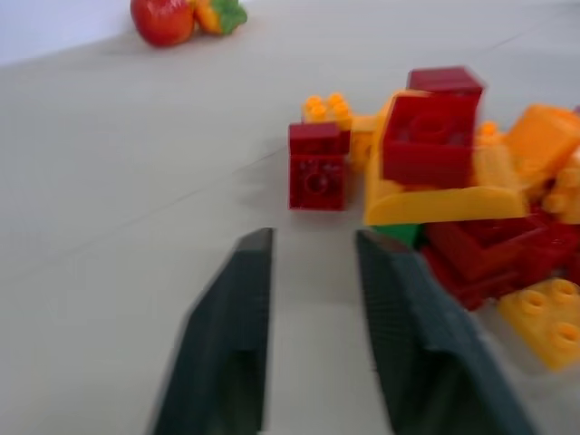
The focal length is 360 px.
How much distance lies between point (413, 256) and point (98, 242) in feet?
0.60

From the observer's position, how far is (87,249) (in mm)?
194

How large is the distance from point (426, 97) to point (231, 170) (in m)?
0.13

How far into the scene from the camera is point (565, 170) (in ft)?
0.52

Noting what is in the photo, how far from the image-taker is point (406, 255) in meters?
0.07

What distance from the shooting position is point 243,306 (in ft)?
0.21

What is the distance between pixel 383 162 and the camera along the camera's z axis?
0.465 feet

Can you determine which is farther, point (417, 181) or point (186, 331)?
point (417, 181)

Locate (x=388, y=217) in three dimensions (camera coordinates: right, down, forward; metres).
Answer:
(0.041, 0.000, 0.149)

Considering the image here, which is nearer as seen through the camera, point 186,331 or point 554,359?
point 186,331

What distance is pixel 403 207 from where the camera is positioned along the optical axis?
0.479ft

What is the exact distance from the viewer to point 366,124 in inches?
8.40

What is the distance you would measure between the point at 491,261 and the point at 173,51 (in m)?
0.42

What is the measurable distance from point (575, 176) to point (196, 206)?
0.627 ft

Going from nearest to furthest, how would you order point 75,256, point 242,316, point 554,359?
1. point 242,316
2. point 554,359
3. point 75,256

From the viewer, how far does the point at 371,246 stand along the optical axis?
87mm

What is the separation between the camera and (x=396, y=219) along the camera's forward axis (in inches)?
5.85

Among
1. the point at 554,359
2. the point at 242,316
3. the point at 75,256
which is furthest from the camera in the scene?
the point at 75,256

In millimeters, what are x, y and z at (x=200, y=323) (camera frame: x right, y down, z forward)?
(-16, 19, 65)

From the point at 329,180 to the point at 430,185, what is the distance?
69mm

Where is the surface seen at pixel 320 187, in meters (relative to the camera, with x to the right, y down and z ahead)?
(0.017, -0.018, 0.203)

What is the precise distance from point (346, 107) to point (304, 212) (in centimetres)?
7.5

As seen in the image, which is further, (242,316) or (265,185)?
(265,185)
